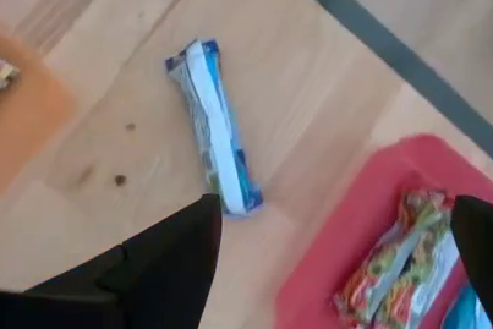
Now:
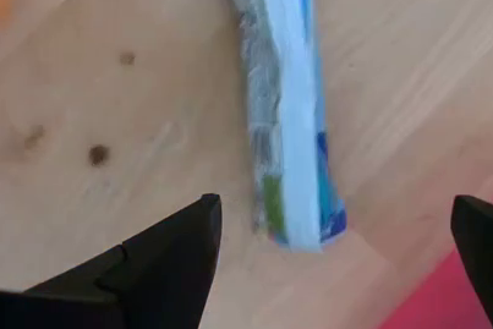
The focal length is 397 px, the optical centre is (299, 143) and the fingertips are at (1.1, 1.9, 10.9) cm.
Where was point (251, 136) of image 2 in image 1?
[201, 157]
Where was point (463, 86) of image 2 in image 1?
[321, 113]
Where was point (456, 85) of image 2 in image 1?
[317, 112]
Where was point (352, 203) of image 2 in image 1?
[267, 187]
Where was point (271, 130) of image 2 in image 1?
[209, 151]
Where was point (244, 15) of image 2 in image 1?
[187, 95]
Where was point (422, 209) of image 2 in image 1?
[312, 187]
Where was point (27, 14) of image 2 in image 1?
[78, 111]
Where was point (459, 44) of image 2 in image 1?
[313, 91]
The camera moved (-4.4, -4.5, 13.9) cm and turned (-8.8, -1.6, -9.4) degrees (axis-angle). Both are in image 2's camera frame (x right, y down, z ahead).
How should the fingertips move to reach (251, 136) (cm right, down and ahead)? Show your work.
Match in image 1: (201, 157)
Lens distortion: small
With the camera's turn undone = (201, 157) rotated by (8.8, 1.6, 9.4) degrees = (216, 81)
Disparity in y = 81 - 136 = -55 px
Pixels from centre = 81 - 143 = -62 px
Depth = (focal length * move down - pixels from centre * move ahead) / disparity = (397 * (-4.5) - (-62) * 13.9) / (-55) = (-1786.5 - (-861.8)) / (-55) = -924.7 / (-55) = 16.8 cm
Right of the camera = (x - centre x) * depth / focal length = (251 - 299) * 16.8 / 397 = -2.0 cm
Down from the camera = (y - centre y) * depth / focal length = (136 - 143) * 16.8 / 397 = -0.3 cm
From the fingertips = (right, down, depth) - fingertips = (-2.0, -0.3, 16.8) - (1.1, 1.9, 10.9) = (-3.1, -2.2, 5.9) cm
Would the fingertips close on that exact spot? no
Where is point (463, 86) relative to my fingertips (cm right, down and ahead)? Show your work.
Match in image 1: (321, 113)
Lens distortion: small
With the camera's turn undone = (321, 113) rotated by (8.8, 1.6, 9.4) degrees = (343, 56)
Disparity in x = 343 - 463 = -120 px
Pixels from centre = 343 - 299 = 44 px
Depth = (focal length * move right - pixels from centre * move ahead) / disparity = (397 * (-4.4) - 44 * 13.9) / (-120) = (-1746.8 - 611.6) / (-120) = -2358.4 / (-120) = 19.7 cm
Right of the camera = (x - centre x) * depth / focal length = (463 - 299) * 19.7 / 397 = 8.1 cm
Down from the camera = (y - centre y) * depth / focal length = (86 - 143) * 19.7 / 397 = -2.8 cm
From the fingertips = (right, down, depth) - fingertips = (8.1, -2.8, 19.7) - (1.1, 1.9, 10.9) = (7.0, -4.7, 8.8) cm
Would the fingertips close on that exact spot? no
